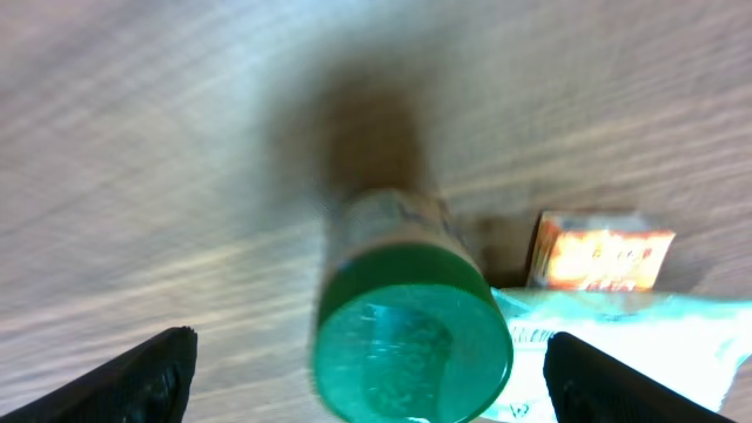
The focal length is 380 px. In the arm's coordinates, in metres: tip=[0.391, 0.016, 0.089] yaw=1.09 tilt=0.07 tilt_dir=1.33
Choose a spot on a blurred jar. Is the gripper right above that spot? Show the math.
Blurred jar: pixel (404, 335)
Where the gripper would land: (369, 327)
Offset right in the picture ≈ 0.009 m
Offset up in the picture ≈ -0.003 m
Picture right, in the arm's axes = (cos(yaw), sin(yaw)) = (cos(1.09), sin(1.09)) = (0.462, 0.887)
Picture up, in the arm's axes = (-sin(yaw), cos(yaw)) = (-0.887, 0.462)
Move = offset right · picture right + offset up · picture up = 0.009 · (0.462, 0.887) + (-0.003) · (-0.887, 0.462) = (0.007, 0.007) m
New position = tip + move = (0.391, 0.016) + (0.007, 0.007) = (0.398, 0.023) m
Length of the move = √(0.007² + 0.007²) = 0.010 m
Lined up (within 0.02 m)? 0.010 < 0.02, so yes
